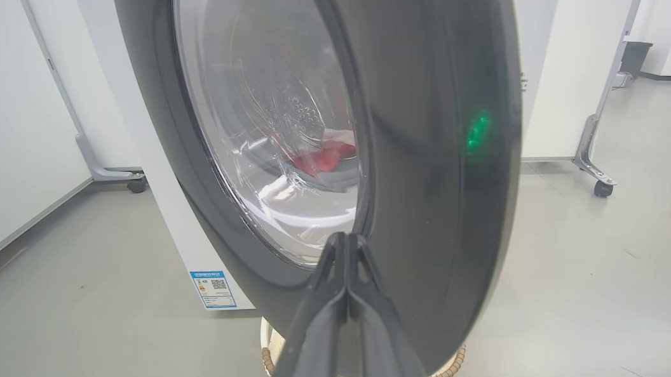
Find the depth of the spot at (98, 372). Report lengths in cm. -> 55
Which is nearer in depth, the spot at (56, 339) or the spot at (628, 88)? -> spot at (56, 339)
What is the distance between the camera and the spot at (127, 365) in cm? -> 57
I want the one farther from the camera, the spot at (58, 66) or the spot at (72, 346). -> spot at (58, 66)
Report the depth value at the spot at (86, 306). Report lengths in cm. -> 70
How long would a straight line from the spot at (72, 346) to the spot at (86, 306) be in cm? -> 12
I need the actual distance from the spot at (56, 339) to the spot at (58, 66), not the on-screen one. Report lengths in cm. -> 90
